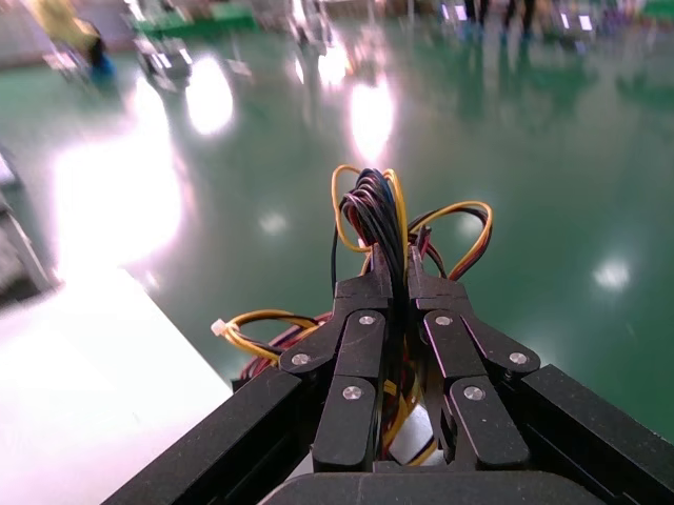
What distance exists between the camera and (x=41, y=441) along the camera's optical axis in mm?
637

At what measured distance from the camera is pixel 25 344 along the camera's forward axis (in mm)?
794

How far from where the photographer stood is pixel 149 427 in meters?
0.647

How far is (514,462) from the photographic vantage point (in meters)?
0.073

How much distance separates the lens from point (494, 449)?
7.5 cm

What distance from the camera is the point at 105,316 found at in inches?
33.34

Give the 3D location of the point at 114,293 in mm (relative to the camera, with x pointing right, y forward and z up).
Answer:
(-424, 900, -78)

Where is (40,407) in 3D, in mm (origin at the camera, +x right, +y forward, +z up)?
(-428, 684, -225)

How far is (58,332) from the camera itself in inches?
32.03

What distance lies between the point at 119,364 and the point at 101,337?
83mm

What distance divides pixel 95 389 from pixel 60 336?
15.9 cm

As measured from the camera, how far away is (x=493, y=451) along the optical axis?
0.075m

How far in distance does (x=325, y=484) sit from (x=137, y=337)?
32.07 inches

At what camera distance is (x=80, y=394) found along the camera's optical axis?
0.703 metres

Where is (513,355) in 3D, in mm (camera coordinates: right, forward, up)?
(40, 102, -23)
